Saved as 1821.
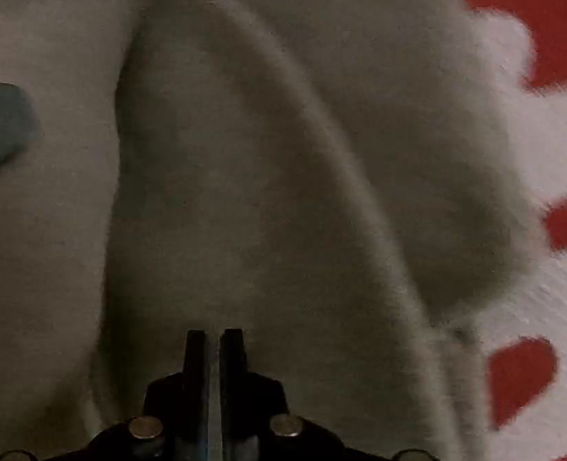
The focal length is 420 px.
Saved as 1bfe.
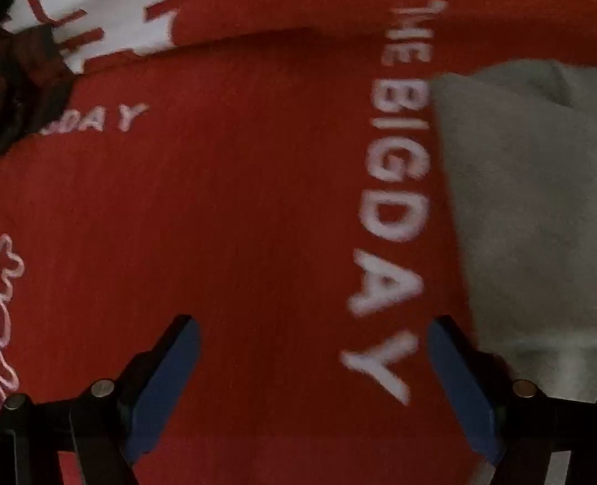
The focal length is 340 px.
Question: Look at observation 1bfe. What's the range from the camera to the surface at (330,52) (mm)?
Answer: 212 mm

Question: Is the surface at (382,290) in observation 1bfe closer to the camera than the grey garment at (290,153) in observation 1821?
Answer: No

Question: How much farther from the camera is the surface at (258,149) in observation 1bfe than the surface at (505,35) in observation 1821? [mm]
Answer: 86 mm

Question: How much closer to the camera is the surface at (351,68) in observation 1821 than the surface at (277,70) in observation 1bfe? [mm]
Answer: 90 mm

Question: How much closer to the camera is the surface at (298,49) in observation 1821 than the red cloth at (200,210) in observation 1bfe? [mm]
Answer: 59 mm

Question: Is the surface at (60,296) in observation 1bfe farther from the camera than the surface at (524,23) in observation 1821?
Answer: Yes

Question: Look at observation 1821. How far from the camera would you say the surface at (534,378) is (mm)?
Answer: 106 mm

